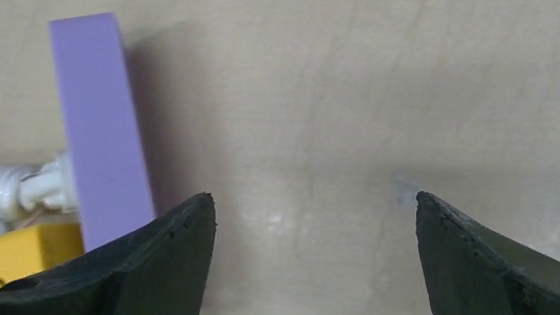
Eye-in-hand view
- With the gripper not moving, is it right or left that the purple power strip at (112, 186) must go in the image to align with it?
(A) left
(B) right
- B
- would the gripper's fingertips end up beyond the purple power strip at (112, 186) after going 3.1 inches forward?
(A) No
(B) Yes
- B
